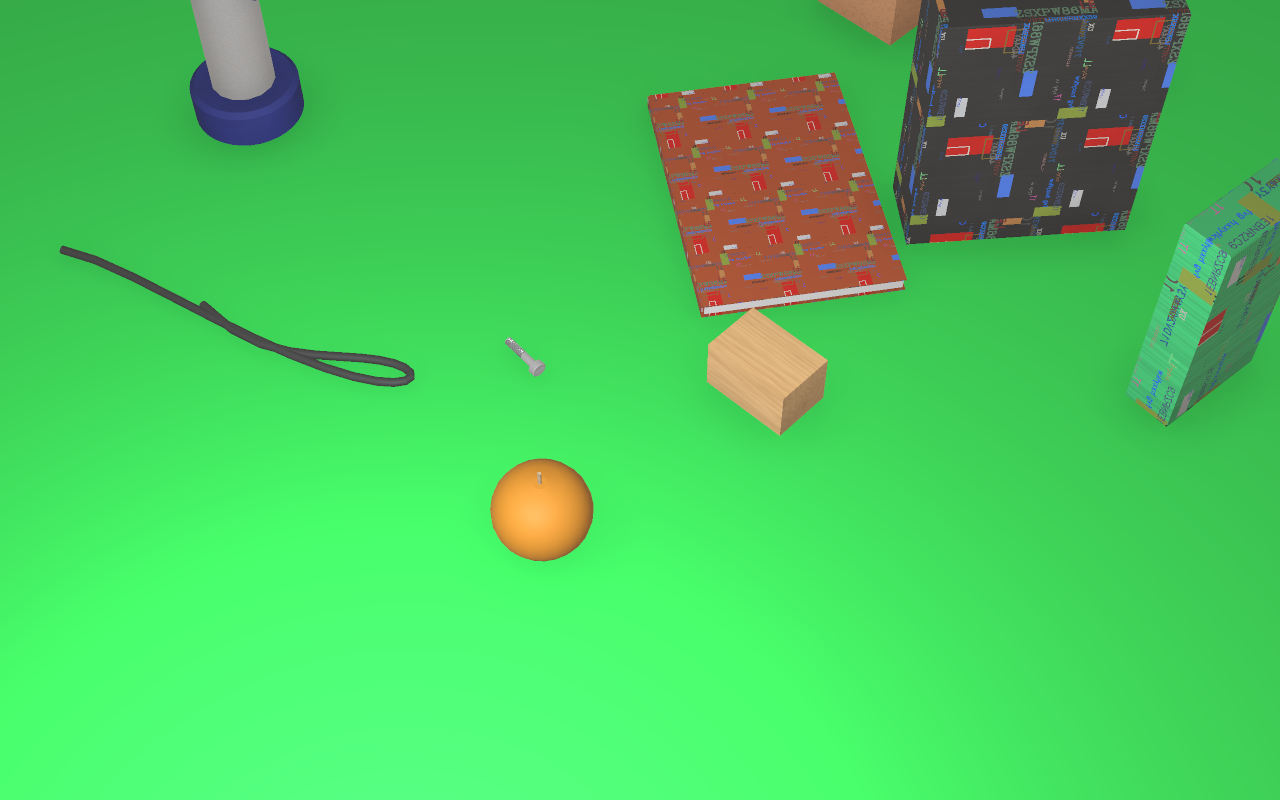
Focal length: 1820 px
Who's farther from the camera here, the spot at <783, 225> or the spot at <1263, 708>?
the spot at <783, 225>
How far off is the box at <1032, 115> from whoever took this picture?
about 4.1 ft
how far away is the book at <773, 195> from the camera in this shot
about 4.5 ft
